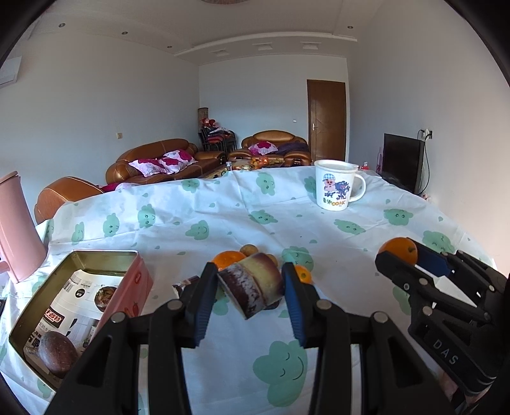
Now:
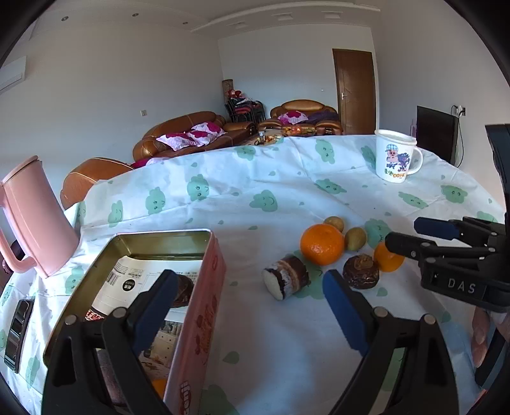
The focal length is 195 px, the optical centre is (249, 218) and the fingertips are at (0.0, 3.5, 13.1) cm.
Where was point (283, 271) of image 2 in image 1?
[184, 287]
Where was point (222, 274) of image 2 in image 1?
[146, 287]
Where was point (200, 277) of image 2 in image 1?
[121, 287]
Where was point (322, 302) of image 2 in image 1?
[221, 317]
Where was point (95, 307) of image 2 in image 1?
[53, 307]
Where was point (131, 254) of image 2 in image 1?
[84, 269]
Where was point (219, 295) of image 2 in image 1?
[142, 304]
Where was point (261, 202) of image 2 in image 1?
[196, 231]
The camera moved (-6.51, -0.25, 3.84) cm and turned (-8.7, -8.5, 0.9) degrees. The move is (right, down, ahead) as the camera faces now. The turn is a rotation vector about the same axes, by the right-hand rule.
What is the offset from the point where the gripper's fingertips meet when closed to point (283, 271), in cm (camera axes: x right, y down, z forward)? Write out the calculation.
Match in image 1: (184, 287)
Lens distortion: too large to triangulate
Depth ≈ 15.7 cm
Right of the camera ≈ 2.8 cm
Down from the camera ≈ 4.5 cm
From the fingertips = (right, down, depth) - fingertips = (2.8, 4.5, 15.7) - (0.0, 3.5, 13.1) = (2.8, 1.0, 2.6) cm
Between the fingers? no
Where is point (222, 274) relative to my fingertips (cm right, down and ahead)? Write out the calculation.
Match in image 1: (146, 287)
Lens distortion: too large to triangulate
Depth ≈ 19.2 cm
Right of the camera ≈ -2.8 cm
Down from the camera ≈ 5.7 cm
From the fingertips = (right, down, depth) - fingertips = (-2.8, 5.7, 19.2) - (0.0, 3.5, 13.1) = (-2.8, 2.2, 6.1) cm
Between the fingers? no
